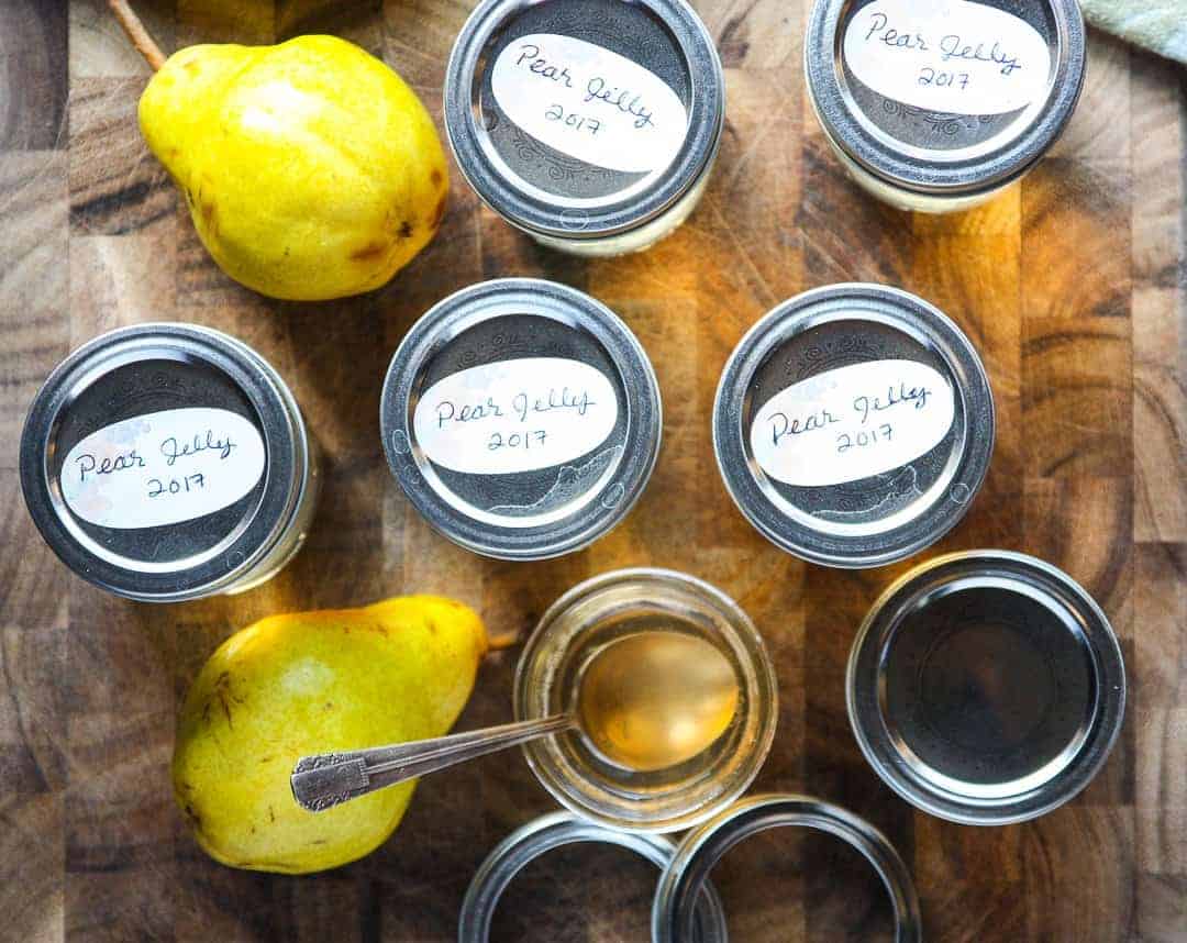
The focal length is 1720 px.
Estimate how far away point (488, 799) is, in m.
0.482
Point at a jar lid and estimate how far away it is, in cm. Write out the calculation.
Location: (854, 424)
Edge pixels: (797, 555), (913, 296)
Size in the image = √((913 - 797)² + (555 - 296)²) = 284 px
True size ≈ 7.3 cm
Distance from the camera = focal length · true size / size in the image = 1720 · 7.3 / 284 = 44.2 cm
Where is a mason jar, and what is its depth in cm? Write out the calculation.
Location: (167, 465)
Edge pixels: (30, 412), (312, 514)
Size in the image = √((312 - 30)² + (514 - 412)²) = 300 px
True size ≈ 7.9 cm
Distance from the camera = focal length · true size / size in the image = 1720 · 7.9 / 300 = 45.3 cm
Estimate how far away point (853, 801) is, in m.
0.478
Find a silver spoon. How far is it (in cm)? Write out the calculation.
Location: (610, 717)
Edge pixels: (294, 787), (735, 680)
Size in the image = √((735 - 294)² + (787 - 680)²) = 454 px
True size ≈ 12.2 cm
Distance from the camera = focal length · true size / size in the image = 1720 · 12.2 / 454 = 46.2 cm
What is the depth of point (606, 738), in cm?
46.5
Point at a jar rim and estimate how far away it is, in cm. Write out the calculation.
Location: (801, 520)
Edge pixels: (799, 556), (910, 295)
Size in the image = √((910 - 799)² + (556 - 295)²) = 284 px
True size ≈ 7.3 cm
Distance from the camera = focal length · true size / size in the image = 1720 · 7.3 / 284 = 44.2 cm
